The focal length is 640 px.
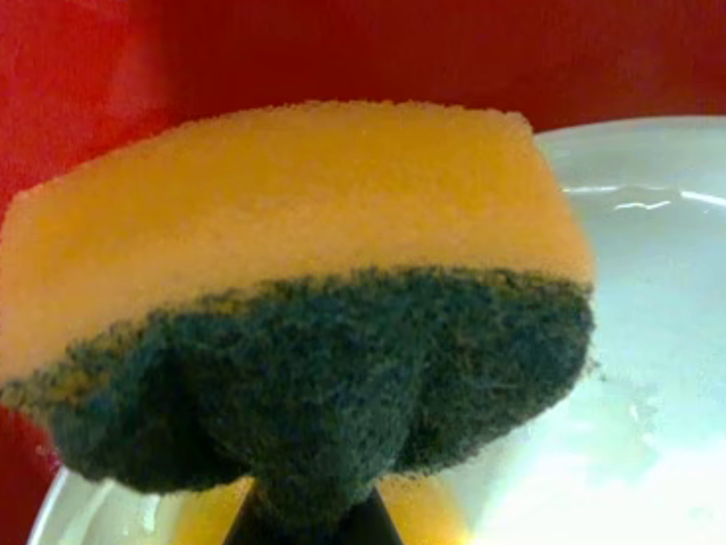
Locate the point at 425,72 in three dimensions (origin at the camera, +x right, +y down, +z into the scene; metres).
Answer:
(0.009, -0.029, 0.093)

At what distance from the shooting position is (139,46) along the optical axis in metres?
0.086

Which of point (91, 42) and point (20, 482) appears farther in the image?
point (20, 482)

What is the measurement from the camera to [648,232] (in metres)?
0.105

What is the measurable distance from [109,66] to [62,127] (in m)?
0.011

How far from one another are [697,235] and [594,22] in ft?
0.126

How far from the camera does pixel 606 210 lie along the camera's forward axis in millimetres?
102

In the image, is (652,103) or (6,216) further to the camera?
(652,103)

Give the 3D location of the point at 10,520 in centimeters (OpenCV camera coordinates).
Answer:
(-6.1, 4.3, 10.7)

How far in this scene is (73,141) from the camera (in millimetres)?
88

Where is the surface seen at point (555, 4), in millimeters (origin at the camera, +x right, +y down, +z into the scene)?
(27, -38, 93)

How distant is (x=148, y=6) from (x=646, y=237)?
8.3 centimetres

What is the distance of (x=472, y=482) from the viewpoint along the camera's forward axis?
0.384 feet

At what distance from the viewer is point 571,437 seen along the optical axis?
0.117 metres

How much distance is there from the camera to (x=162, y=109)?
0.089 meters

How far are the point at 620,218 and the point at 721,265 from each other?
21 mm

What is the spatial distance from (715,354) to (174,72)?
10.1cm

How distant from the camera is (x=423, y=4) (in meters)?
0.090

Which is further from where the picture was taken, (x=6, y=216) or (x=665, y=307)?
(x=665, y=307)

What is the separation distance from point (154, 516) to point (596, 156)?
9.0 cm

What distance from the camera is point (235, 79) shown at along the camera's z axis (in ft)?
0.293
